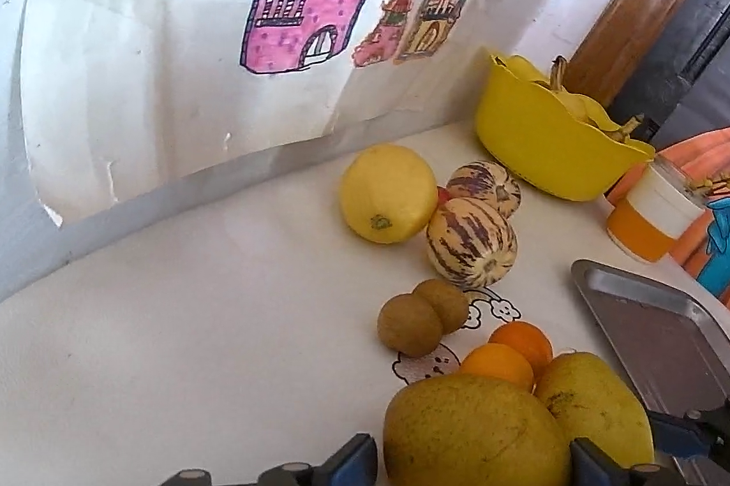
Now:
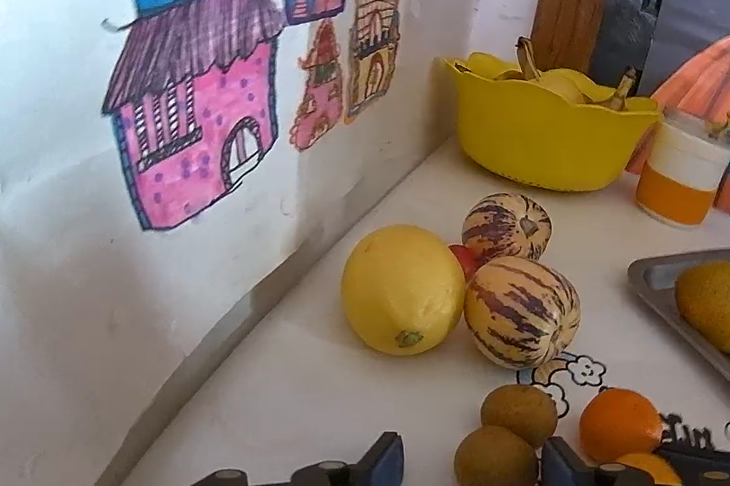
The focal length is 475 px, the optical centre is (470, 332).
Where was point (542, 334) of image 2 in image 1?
[479, 256]
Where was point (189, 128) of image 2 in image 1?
[295, 14]
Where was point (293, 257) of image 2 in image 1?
[317, 142]
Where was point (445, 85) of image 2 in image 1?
[481, 71]
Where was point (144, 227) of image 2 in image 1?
[241, 63]
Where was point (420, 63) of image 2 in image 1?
[468, 45]
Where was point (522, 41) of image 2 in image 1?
[560, 59]
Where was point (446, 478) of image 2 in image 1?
[370, 325]
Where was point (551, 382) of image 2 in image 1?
[473, 305]
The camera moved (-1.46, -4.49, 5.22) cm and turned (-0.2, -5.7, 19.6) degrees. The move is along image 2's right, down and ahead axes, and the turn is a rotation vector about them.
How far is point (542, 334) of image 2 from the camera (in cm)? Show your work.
Match in image 1: (479, 256)
Lens distortion: small
With the camera's turn undone = (479, 256) rotated by (0.2, 5.7, -19.6) degrees = (499, 247)
Parallax in y = 247 - 334 = -87 px
Pixels from centre = 247 - 332 = -85 px
Depth = (focal length · move down - pixels from centre · move ahead) / parallax = (475 · (-4.49) - (-85) · 5.22) / (-87) = (-2132.75 - (-443.7)) / (-87) = -1689.05 / (-87) = 19.4 cm
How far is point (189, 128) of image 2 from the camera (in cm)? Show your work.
Match in image 1: (295, 14)
Lens distortion: too large to triangulate
Depth by eye ≈ 11.6 cm
